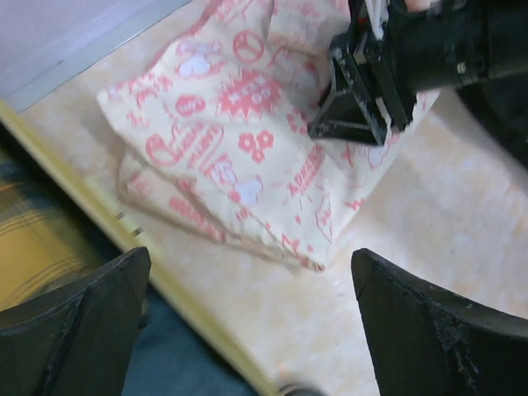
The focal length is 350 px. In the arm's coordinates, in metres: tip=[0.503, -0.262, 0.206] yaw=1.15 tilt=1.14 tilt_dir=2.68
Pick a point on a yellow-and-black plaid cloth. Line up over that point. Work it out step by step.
Yellow-and-black plaid cloth: at (25, 247)
Where the gripper would land: (238, 286)
Error right in the picture ~ -0.119 m
Error up in the picture ~ 0.010 m
Picture right, in the arm's axes = (cos(yaw), sin(yaw)) = (cos(1.15), sin(1.15)) = (0.408, 0.913)
Picture up, in the arm's axes = (-sin(yaw), cos(yaw)) = (-0.913, 0.408)
Move = error right * picture right + error up * picture up = -0.119 * (0.408, 0.913) + 0.010 * (-0.913, 0.408) = (-0.058, -0.105) m
New position = tip + move = (0.503, -0.262) + (-0.058, -0.105) = (0.445, -0.367) m
Length of the move = sqrt((-0.058)**2 + (-0.105)**2) = 0.120 m
Lined up already (within 0.02 m)? 0.120 >= 0.02, so no
